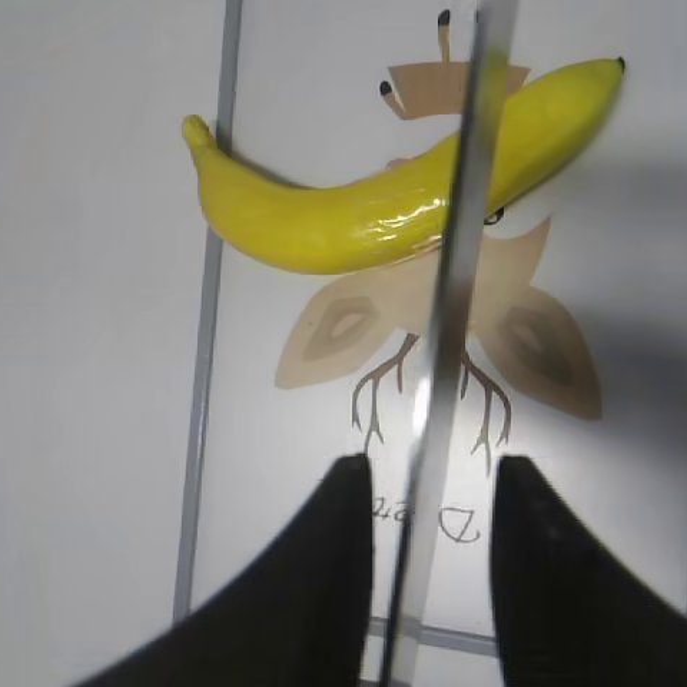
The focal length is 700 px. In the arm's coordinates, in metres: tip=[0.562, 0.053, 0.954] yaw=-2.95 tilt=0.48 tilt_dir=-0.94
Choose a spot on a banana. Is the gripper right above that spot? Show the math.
Banana: pixel (345, 221)
Spot straight below the gripper: (518, 432)
Error right in the picture ≈ -0.063 m
Error up in the picture ≈ 0.083 m
Picture right, in the arm's axes = (cos(yaw), sin(yaw)) = (cos(-2.95), sin(-2.95)) = (-0.982, -0.190)
Picture up, in the arm's axes = (-sin(yaw), cos(yaw)) = (0.190, -0.982)
Move = error right · picture right + error up · picture up = -0.063 · (-0.982, -0.190) + 0.083 · (0.190, -0.982) = (0.078, -0.070) m
Target = tip + move = (0.562, 0.053) + (0.078, -0.070) = (0.640, -0.017) m
Distance to move = √(0.078² + (-0.070)²) = 0.105 m
Lined up (within 0.02 m)? 0.105 ≥ 0.02, so no
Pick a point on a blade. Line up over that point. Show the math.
Blade: pixel (451, 286)
Spot straight below the gripper: (518, 432)
Error right in the picture ≈ -0.027 m
Error up in the picture ≈ 0.060 m
Picture right, in the arm's axes = (cos(yaw), sin(yaw)) = (cos(-2.95), sin(-2.95)) = (-0.982, -0.190)
Picture up, in the arm's axes = (-sin(yaw), cos(yaw)) = (0.190, -0.982)
Move = error right · picture right + error up · picture up = -0.027 · (-0.982, -0.190) + 0.060 · (0.190, -0.982) = (0.038, -0.054) m
Target = tip + move = (0.562, 0.053) + (0.038, -0.054) = (0.600, -0.001) m
Distance to move = √(0.038² + (-0.054)²) = 0.066 m
Lined up to begin with (within 0.02 m)? 0.066 ≥ 0.02, so no
